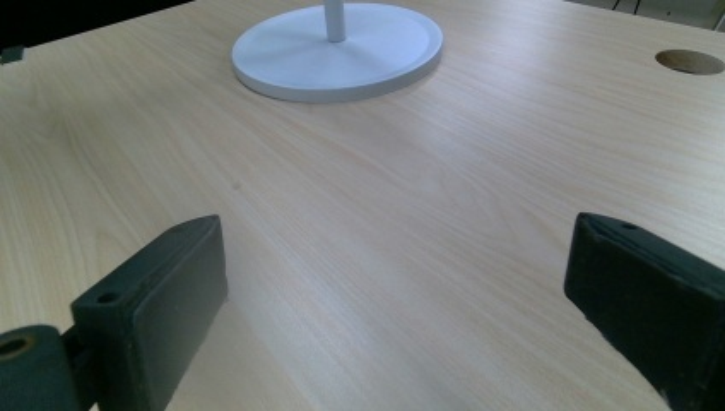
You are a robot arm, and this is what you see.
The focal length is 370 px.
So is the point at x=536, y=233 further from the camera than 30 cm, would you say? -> no
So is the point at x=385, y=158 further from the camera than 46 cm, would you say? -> no
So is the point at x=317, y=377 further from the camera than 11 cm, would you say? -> yes
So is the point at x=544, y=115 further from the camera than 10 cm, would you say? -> yes
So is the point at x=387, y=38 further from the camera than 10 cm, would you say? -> yes
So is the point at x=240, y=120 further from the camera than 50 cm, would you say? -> no
